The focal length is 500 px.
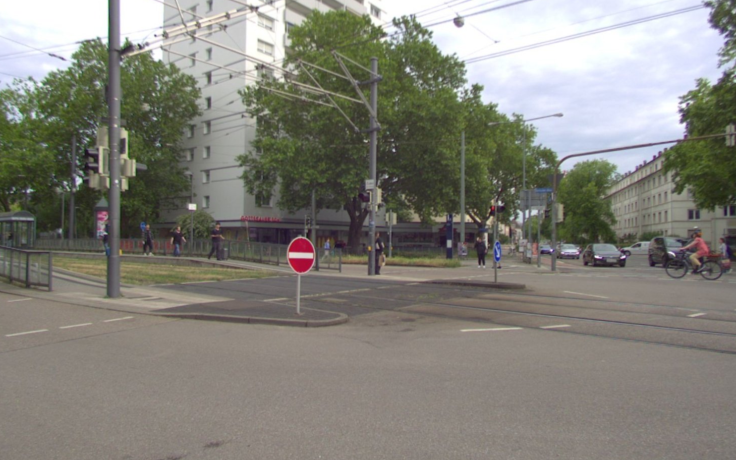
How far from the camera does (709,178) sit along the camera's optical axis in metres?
46.6

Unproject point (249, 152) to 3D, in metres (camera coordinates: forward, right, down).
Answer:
(52.74, -12.64, -8.03)

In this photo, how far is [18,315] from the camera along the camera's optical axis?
871cm

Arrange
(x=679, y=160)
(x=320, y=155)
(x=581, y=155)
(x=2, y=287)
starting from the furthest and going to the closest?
(x=679, y=160) > (x=320, y=155) > (x=581, y=155) > (x=2, y=287)

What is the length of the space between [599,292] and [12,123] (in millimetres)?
66791

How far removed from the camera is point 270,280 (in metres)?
16.6

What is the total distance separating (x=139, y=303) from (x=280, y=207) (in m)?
37.0

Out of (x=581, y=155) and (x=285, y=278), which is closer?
(x=285, y=278)

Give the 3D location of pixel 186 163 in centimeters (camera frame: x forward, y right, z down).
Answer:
(5844, -2162, -765)

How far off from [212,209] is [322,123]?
23101 mm

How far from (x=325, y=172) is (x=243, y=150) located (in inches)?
508

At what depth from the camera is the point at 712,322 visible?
860 centimetres

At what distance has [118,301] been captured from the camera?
1035 cm

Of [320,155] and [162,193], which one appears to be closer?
[320,155]

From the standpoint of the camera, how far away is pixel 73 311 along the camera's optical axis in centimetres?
917

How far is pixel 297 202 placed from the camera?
45.7 metres

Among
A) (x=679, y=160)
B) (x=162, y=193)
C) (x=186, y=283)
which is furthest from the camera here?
(x=162, y=193)

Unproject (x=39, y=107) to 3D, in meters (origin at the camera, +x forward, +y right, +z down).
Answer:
(51.43, -35.00, -12.74)

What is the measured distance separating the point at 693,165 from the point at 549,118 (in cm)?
1658

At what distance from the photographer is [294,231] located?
191 feet

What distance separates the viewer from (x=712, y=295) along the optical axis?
13290 millimetres

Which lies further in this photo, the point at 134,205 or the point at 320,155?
the point at 134,205

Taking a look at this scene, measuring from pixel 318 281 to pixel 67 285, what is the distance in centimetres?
727
